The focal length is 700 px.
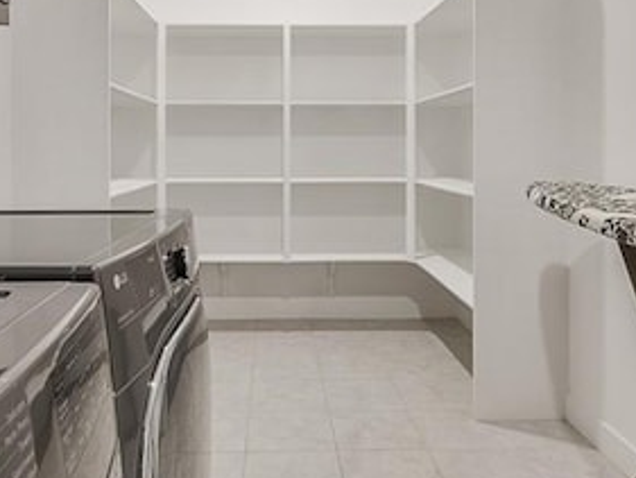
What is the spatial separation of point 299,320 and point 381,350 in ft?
2.27

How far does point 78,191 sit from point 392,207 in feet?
7.23

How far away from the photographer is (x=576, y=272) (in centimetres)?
264

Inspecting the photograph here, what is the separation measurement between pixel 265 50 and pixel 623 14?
2.24 m

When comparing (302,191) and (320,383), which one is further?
(302,191)

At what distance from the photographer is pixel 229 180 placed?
12.5 ft

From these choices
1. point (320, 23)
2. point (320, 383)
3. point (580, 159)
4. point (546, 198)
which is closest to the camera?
point (546, 198)

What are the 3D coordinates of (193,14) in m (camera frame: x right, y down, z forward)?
(-0.73, -1.32, 3.93)

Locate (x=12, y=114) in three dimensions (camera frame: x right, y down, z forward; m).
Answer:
(-1.08, -0.44, 2.37)

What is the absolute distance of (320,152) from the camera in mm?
4130

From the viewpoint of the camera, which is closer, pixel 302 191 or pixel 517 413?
pixel 517 413

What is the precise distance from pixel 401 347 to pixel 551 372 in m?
1.06

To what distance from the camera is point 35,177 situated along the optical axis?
2.41 meters

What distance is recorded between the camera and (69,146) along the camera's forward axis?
94.9 inches

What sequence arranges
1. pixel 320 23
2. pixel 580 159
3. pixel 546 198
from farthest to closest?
pixel 320 23
pixel 580 159
pixel 546 198

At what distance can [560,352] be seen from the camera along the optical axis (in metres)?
2.76

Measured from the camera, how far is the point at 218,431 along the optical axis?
2625 millimetres

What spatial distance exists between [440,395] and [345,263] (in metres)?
1.35

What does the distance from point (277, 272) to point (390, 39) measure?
154 cm

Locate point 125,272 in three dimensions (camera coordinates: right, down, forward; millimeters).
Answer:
(-247, 41, 888)

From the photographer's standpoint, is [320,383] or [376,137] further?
[376,137]

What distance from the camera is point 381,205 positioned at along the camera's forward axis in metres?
4.20

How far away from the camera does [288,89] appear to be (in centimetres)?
379
